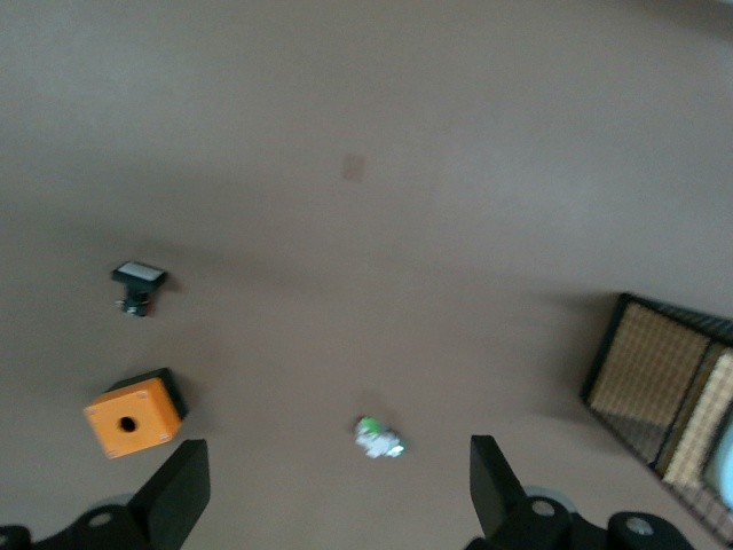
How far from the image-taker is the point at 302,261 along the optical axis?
54.3cm

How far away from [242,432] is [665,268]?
59.1 centimetres

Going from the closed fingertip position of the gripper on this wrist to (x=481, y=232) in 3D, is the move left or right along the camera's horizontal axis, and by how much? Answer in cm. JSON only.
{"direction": "right", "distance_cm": 14.6}

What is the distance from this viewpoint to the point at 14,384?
0.572m

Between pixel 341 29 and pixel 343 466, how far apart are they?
0.549 metres

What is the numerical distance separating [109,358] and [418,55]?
529mm

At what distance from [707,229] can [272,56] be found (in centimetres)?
56.1

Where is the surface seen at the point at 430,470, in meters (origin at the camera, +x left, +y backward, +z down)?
(-0.084, -0.619, 0.266)

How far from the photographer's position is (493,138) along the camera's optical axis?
51.4 cm

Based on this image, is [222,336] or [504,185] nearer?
[504,185]

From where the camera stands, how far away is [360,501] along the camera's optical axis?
0.628 m

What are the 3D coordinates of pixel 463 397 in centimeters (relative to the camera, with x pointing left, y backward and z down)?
(-12.4, -59.3, 15.6)

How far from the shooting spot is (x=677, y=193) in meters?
0.535

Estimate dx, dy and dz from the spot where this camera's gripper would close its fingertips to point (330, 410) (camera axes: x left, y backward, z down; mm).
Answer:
(43, -428, 112)

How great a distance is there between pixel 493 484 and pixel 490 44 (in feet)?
1.629

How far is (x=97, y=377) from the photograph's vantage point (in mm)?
572

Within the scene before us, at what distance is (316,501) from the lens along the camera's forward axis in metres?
0.627

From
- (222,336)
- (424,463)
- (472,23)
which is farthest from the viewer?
(424,463)

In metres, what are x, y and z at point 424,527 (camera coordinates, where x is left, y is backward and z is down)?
(-0.079, -0.642, 0.361)

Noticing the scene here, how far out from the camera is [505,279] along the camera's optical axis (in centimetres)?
55.5

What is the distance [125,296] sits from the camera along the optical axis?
54.6cm

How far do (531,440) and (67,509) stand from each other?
2.159ft

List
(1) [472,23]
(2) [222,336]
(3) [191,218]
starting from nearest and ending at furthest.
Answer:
1. (1) [472,23]
2. (3) [191,218]
3. (2) [222,336]

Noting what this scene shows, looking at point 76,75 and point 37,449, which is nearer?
point 76,75

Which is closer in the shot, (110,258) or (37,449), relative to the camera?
(110,258)

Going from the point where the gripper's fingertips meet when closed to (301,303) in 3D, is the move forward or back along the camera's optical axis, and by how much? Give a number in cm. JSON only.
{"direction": "forward", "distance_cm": 39.1}

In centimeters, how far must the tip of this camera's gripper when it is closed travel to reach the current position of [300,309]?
40.1
